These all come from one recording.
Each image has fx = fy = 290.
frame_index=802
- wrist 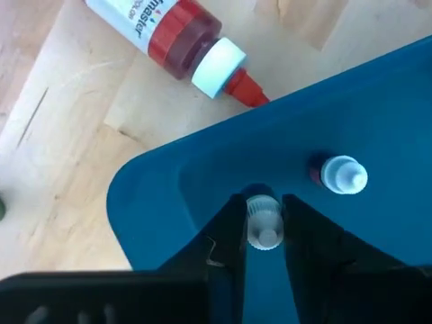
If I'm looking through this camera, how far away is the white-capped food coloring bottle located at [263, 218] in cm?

9.7

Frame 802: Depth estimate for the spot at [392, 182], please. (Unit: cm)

16.1

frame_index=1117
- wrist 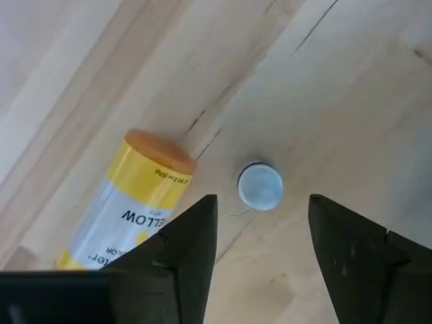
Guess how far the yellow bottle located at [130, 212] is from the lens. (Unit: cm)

12.1

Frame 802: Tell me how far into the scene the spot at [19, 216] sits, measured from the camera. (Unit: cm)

17.6

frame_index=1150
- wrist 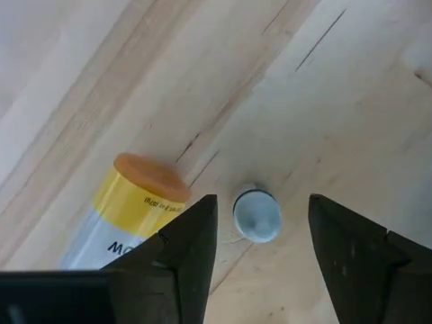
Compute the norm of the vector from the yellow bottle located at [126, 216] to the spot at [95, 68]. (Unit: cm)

7.6

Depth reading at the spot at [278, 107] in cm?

13.7

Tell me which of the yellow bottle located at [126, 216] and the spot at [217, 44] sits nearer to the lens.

yellow bottle located at [126, 216]

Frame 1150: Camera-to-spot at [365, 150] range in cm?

13.4

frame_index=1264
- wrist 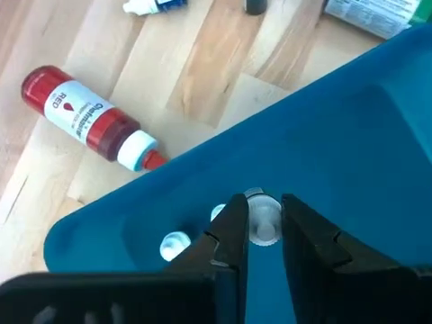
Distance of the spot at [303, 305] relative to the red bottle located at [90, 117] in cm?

17.6

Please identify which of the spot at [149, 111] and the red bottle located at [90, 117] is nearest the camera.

red bottle located at [90, 117]

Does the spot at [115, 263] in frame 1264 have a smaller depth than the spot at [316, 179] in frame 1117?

No.

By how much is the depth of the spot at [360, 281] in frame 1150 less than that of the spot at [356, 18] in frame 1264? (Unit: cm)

13.3

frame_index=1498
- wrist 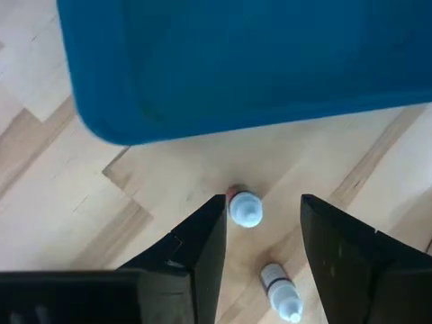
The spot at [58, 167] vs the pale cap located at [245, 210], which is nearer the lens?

pale cap located at [245, 210]

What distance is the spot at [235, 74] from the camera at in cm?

18.6

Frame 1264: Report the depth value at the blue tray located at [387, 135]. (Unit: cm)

20.8

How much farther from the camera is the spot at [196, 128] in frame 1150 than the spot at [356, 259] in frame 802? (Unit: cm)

8.1

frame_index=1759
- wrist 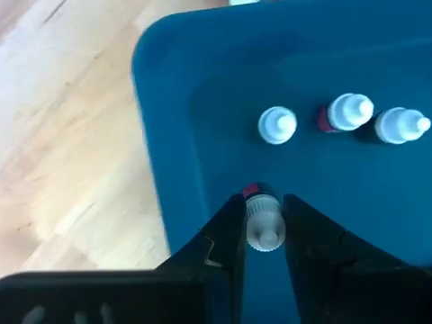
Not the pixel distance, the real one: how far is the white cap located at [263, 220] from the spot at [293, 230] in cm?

1.2

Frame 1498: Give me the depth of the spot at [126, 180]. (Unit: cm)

18.9

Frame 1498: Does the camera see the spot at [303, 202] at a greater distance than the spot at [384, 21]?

No.

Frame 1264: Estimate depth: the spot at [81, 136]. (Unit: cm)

20.5

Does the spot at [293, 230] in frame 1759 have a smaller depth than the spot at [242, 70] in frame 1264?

Yes.

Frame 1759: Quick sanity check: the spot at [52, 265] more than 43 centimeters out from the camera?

No.

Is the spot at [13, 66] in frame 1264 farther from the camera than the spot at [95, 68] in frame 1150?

Yes.

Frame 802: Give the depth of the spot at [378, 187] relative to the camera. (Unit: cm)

16.2

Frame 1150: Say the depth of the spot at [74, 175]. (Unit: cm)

14.8

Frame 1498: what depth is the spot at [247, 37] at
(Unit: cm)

18.4

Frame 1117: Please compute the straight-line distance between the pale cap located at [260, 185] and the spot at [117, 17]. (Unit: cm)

10.7

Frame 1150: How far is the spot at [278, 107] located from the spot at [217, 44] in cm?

4.1

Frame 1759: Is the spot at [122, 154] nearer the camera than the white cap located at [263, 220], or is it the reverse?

white cap located at [263, 220]

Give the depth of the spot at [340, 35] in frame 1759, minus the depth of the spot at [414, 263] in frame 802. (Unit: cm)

-2.2

